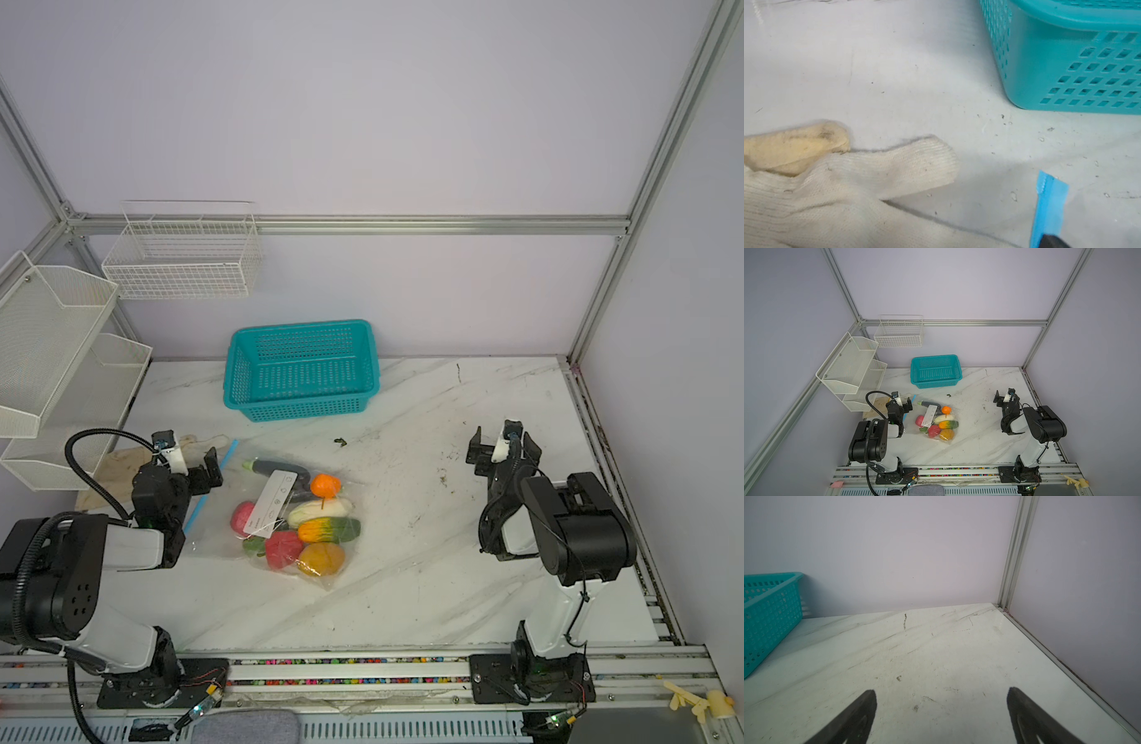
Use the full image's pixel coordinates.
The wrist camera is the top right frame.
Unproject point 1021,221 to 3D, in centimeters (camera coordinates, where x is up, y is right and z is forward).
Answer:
(-5.3, 4.5, 20.5)

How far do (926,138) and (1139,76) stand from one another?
14.1cm

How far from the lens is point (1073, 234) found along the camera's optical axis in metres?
0.206

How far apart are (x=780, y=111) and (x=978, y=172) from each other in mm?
153

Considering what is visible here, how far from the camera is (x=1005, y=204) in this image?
21.0 cm

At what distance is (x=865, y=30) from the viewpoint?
29.0 cm

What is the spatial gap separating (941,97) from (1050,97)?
80mm

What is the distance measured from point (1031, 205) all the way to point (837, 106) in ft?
0.491

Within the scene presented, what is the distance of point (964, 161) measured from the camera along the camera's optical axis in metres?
0.222

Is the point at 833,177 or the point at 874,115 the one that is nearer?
the point at 833,177

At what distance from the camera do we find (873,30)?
29.2 centimetres

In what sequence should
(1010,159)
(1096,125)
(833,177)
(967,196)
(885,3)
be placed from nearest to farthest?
(833,177) → (967,196) → (1010,159) → (1096,125) → (885,3)

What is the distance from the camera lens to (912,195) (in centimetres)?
20.1

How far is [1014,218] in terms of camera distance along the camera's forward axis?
0.205m

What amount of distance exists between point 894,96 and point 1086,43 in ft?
0.446

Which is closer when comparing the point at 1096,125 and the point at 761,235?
the point at 761,235

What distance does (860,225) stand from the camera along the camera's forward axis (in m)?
0.168

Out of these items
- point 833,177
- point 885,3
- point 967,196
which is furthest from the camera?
point 885,3

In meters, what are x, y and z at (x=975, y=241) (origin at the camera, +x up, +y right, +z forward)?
(-0.060, 0.016, 0.186)

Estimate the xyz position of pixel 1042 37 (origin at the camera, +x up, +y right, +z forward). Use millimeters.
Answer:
(47, 56, 185)

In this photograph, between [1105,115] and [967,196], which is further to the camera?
[1105,115]

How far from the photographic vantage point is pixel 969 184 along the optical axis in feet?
0.698

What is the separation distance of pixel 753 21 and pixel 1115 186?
0.336 metres
